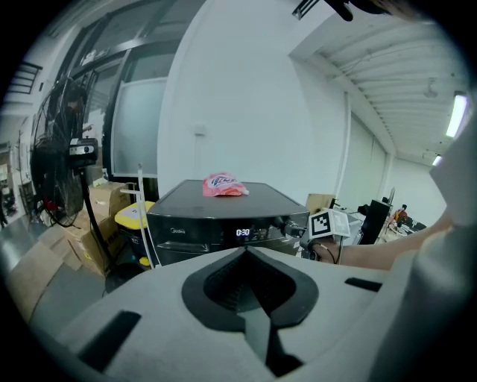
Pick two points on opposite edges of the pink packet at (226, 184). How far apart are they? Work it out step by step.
Real size ≈ 19.6 cm
Opposite edges: (203, 184), (241, 184)
Size in pixels = 241 - 203 = 38 px
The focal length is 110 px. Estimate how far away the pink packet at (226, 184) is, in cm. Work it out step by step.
Distance = focal length · real size / size in pixels = 110 · 19.6 / 38 = 56.7 cm
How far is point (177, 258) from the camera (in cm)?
32.3
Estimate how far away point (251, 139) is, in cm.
98.6
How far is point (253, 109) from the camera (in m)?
0.901
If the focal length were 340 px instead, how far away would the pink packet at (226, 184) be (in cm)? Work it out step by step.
Distance = focal length · real size / size in pixels = 340 · 19.6 / 38 = 175.4 cm
